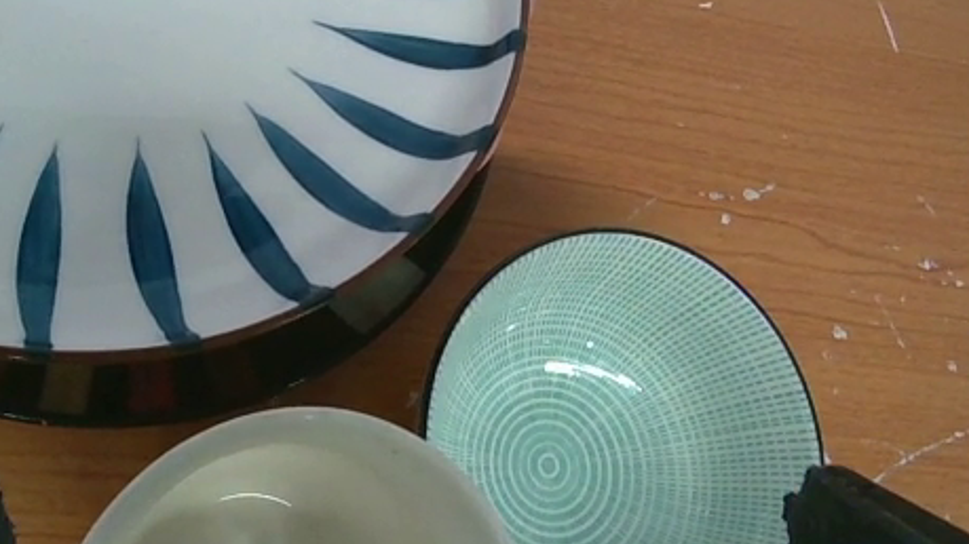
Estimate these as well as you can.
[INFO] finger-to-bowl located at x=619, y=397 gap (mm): 175
